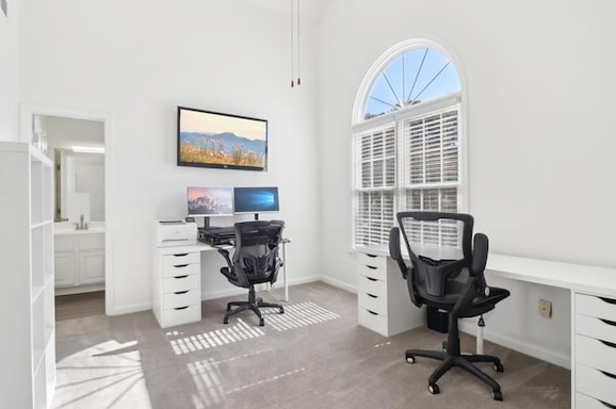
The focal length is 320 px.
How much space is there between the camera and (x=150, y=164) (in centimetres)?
352

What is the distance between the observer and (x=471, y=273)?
6.37 ft

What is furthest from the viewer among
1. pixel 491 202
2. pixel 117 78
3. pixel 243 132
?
pixel 243 132

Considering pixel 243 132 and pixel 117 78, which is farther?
pixel 243 132

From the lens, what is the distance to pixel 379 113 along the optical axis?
3891 mm

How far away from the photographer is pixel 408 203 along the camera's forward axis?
3488mm

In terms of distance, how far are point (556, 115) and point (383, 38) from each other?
82.8 inches

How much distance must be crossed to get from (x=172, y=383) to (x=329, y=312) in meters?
1.77

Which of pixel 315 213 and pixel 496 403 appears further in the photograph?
pixel 315 213

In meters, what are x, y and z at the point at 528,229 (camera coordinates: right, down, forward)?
(1.69, 0.20, 2.50)

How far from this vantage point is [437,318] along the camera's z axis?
114 inches

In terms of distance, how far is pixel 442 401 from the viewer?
1886 mm

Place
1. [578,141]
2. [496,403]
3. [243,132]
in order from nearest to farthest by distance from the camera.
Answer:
[496,403] < [578,141] < [243,132]

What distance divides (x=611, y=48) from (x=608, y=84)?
0.22 metres

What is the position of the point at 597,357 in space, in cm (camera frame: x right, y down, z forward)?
(147, 78, 165)

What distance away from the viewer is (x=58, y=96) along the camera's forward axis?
305 centimetres

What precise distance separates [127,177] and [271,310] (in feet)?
7.01

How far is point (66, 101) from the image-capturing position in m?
3.09

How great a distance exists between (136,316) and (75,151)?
3249 mm

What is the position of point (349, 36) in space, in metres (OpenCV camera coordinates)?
(0.53, -2.21, 4.24)

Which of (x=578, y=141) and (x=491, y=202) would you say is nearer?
(x=578, y=141)

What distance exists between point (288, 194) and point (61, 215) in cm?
354

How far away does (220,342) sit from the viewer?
2.67 m
